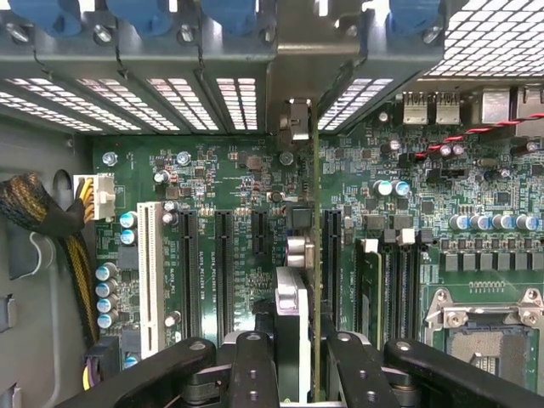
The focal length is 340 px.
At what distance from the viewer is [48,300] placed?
0.530 ft

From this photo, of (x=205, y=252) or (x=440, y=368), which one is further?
(x=205, y=252)

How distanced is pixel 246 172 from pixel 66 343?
13.3 centimetres

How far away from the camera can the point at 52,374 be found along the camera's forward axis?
6.44 inches

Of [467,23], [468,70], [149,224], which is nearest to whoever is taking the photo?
[467,23]

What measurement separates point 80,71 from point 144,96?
2.5cm

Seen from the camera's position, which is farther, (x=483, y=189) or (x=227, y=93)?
(x=483, y=189)

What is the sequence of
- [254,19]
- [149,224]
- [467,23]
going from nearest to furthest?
[254,19] → [467,23] → [149,224]

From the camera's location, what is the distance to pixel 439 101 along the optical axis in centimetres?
17.7

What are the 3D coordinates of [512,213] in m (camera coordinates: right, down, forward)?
(0.144, 0.003, 0.198)

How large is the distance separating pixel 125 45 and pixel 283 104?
0.199 ft

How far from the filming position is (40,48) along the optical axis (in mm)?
81

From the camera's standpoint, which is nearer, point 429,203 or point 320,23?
point 320,23

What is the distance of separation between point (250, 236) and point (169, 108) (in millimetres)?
89

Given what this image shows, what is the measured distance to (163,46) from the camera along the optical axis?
0.268ft

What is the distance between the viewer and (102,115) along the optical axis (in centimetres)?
14.2

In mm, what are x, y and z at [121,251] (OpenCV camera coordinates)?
(-84, 24, 187)

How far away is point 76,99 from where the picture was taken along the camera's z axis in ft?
0.382

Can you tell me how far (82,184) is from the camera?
0.164m

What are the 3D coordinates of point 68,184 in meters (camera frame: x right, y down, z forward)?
(-0.111, -0.013, 0.182)

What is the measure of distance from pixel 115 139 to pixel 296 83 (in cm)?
12.9

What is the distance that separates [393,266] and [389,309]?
26 millimetres

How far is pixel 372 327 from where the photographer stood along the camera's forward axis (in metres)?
0.184
